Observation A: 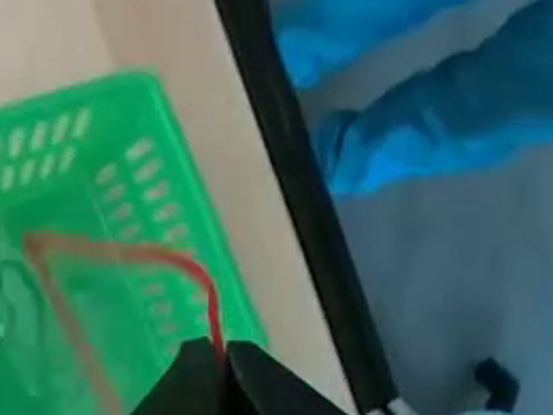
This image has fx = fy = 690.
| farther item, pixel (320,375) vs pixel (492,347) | pixel (492,347) |
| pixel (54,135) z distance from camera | 20.0 cm |
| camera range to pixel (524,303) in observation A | 152.8 cm |
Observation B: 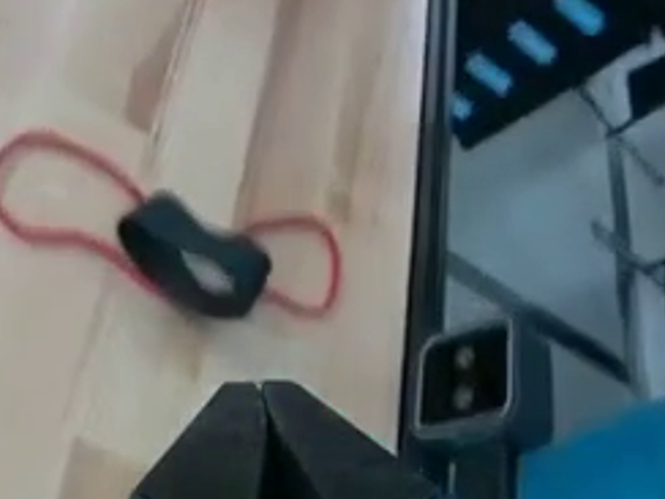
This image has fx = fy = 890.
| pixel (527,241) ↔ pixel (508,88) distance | 136.5 cm |
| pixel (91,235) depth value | 30.0 cm |
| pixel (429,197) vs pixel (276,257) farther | pixel (429,197) |
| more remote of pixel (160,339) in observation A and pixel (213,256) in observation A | pixel (160,339) in observation A |
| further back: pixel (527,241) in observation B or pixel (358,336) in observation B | pixel (527,241) in observation B |
